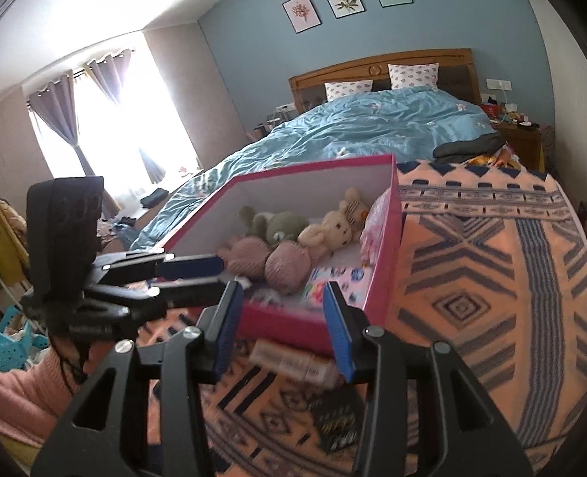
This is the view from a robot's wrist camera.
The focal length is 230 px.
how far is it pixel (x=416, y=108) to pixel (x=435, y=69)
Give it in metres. approx 0.527 m
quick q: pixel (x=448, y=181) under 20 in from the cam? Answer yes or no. yes
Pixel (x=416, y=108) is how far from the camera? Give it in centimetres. Looks like 114.7 cm.
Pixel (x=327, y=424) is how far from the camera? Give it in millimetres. It's about 149 mm away.
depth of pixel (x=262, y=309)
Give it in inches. Somewhere near 6.4 in.
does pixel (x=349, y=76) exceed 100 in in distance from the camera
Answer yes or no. no
